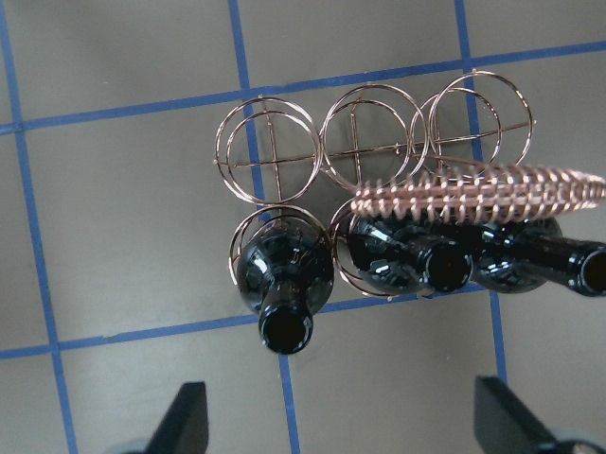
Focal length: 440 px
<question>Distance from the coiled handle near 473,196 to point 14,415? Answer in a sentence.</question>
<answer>A string stretched from point 14,415 to the coiled handle near 473,196 would measure 550 millimetres.</answer>
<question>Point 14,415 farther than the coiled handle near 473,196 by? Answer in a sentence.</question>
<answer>The camera's distance to point 14,415 is greater than its distance to the coiled handle near 473,196 by 332 millimetres.</answer>
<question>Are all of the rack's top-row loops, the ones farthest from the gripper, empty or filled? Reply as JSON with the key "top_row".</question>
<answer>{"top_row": "empty"}</answer>
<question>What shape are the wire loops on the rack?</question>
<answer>Round, like circles</answer>
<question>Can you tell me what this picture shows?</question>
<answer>A wire rack with round loops holds some dark bottles on a grey surface marked with blue lines, and a coppery ribbed piece extends over part of it.</answer>
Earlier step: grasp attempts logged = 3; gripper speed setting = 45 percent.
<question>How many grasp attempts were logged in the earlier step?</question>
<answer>There were 3 grasp attempts logged.</answer>
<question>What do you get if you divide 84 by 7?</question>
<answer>Dividing 84 by 7 gives 12.</answer>
